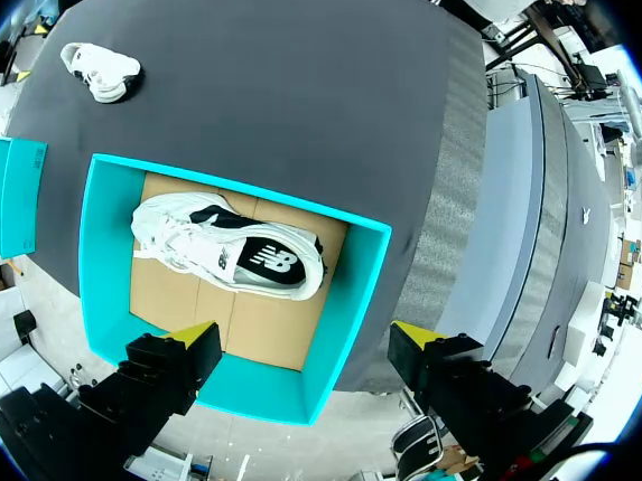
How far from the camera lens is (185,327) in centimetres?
35.4

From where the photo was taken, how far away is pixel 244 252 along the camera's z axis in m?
0.306

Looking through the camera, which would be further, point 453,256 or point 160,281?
point 453,256

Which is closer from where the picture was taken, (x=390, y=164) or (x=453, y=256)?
(x=390, y=164)

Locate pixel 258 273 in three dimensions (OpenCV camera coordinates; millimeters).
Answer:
(-83, 44, 307)

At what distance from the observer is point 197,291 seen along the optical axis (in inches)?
13.77

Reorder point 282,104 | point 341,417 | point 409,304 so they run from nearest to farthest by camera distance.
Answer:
point 282,104 → point 409,304 → point 341,417

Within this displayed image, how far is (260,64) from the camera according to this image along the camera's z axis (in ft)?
1.027

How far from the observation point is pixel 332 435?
4.540 ft

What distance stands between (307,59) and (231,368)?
0.547 m

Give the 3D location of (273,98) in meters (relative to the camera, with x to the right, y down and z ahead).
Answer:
(-0.073, -0.228, 0.327)

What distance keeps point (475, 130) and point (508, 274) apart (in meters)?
0.440

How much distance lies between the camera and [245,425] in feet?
4.213

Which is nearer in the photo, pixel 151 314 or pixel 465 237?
pixel 151 314

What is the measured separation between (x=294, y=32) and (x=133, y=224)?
430 mm

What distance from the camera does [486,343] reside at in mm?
543

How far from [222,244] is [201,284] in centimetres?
15.2

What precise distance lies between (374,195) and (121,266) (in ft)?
1.465

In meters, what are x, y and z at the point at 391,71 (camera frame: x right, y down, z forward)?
(0.138, -0.314, 0.345)

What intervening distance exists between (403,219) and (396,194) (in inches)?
1.79

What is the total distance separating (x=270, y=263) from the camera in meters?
0.310

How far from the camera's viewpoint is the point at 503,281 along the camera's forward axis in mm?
558

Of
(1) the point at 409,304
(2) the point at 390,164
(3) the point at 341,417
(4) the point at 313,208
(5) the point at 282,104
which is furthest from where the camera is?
(3) the point at 341,417
